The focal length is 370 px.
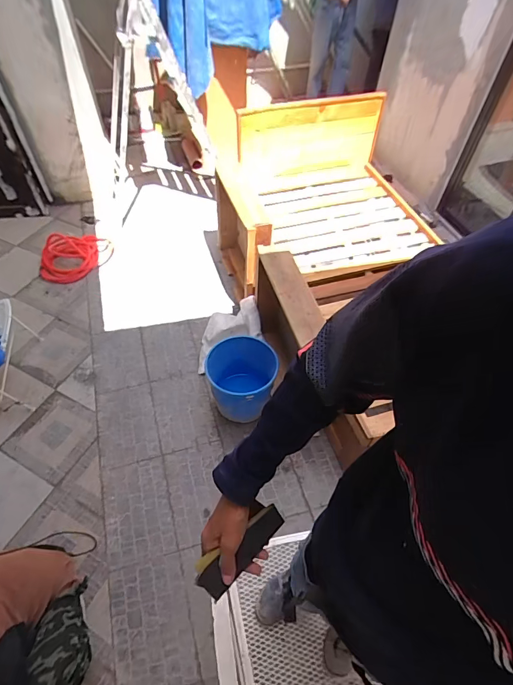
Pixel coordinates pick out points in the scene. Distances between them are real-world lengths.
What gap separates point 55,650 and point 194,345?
1.46 metres

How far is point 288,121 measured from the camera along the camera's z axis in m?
2.23

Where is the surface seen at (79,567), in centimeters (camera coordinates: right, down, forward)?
(-71.6, 90.9, 138.2)

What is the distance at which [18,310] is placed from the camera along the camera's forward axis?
2.07m

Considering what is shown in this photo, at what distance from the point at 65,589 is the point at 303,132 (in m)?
2.50

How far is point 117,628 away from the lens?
50.26 inches

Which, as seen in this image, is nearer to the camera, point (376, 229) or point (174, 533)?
point (174, 533)

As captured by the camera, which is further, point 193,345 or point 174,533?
point 193,345

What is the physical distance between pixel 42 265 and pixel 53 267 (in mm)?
69

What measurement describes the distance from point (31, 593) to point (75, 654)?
0.23m

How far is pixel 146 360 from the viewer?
6.774 feet

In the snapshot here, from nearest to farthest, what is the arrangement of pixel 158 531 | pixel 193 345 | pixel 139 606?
1. pixel 139 606
2. pixel 158 531
3. pixel 193 345

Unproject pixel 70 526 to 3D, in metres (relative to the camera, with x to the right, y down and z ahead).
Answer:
(-0.795, 0.785, 1.480)

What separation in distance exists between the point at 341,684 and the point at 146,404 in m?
1.40

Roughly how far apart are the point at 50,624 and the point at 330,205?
241.8 cm

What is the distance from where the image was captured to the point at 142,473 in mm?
1659

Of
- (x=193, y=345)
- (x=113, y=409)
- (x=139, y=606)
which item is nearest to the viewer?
(x=139, y=606)

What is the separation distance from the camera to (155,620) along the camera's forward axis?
129.5 cm

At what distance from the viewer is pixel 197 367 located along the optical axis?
2.02 meters

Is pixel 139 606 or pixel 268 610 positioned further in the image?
pixel 139 606

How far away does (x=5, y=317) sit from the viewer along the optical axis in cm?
187.0

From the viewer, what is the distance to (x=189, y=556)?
1.45 metres

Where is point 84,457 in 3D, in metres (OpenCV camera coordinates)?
(-0.824, 0.556, 1.693)
